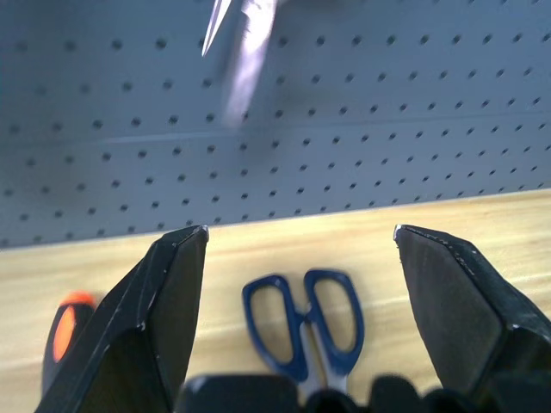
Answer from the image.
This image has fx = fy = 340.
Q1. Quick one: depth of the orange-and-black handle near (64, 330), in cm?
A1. I'd say 20.5 cm.

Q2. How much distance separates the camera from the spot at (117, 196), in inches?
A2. Estimated at 10.3 in.

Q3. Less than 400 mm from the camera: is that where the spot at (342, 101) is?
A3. yes

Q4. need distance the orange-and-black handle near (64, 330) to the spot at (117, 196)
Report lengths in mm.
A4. About 102 mm apart.

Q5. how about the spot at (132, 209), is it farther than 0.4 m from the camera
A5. no

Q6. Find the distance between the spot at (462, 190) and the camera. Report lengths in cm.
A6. Close to 33.2 cm.

